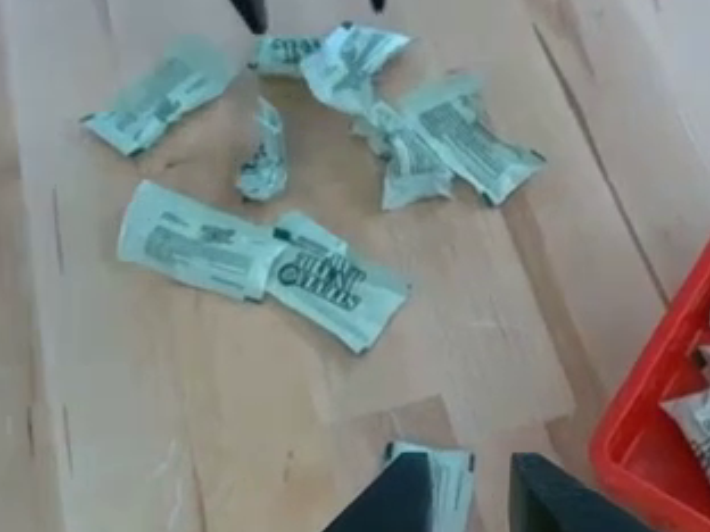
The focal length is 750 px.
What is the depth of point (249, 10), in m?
0.268
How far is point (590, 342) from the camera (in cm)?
26.3
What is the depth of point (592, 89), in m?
0.303
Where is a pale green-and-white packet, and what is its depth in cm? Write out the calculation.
Position in the image: (194, 76)
Endpoints: (109, 142), (219, 50)
Apparent size = √((219 - 109)² + (142 - 50)²) = 143 px
Physical size ≈ 6.1 cm
Distance from the camera = focal length × physical size / apparent size = 750 × 6.1 / 143 = 32.0 cm
